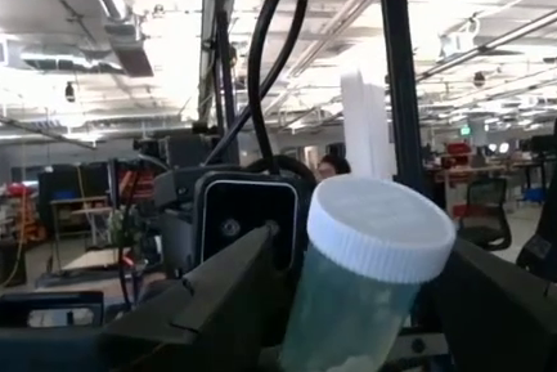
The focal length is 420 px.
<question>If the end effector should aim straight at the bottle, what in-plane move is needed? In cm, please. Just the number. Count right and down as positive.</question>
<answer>[0.1, -2.0]</answer>
